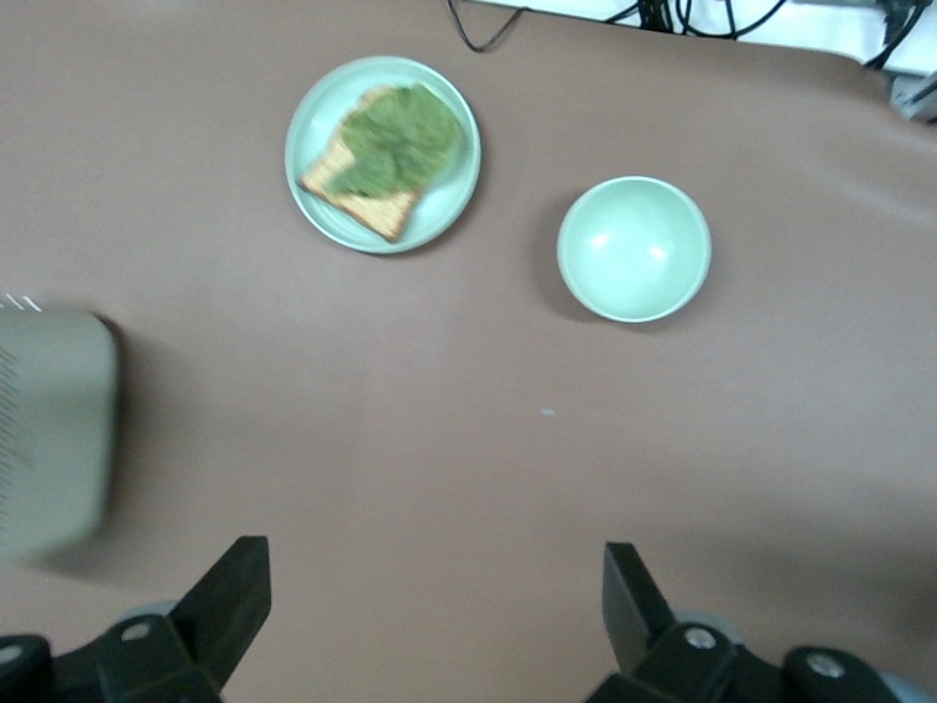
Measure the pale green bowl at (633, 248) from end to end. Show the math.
Real span ≈ 13.9 cm
Edge pixels: (558, 249), (710, 249)
Span in pixels = 710 − 558 = 152 px
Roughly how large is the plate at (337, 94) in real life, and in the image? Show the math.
Real span ≈ 20.4 cm
Edge pixels: (383, 56), (383, 252)
Span in pixels = 252 − 56 = 196 px
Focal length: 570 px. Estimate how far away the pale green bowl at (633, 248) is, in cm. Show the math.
Distance = focal length × real span / span in pixels = 570 × 13.9 / 152 = 52.1 cm
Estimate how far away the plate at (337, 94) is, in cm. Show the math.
Distance = focal length × real span / span in pixels = 570 × 20.4 / 196 = 59.3 cm
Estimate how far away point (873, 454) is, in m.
0.552
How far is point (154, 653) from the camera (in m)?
0.098
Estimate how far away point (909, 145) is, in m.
0.553
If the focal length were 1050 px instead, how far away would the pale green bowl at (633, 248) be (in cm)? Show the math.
Distance = focal length × real span / span in pixels = 1050 × 13.9 / 152 = 96.0 cm
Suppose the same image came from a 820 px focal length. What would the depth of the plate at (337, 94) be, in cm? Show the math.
Distance = focal length × real span / span in pixels = 820 × 20.4 / 196 = 85.3 cm
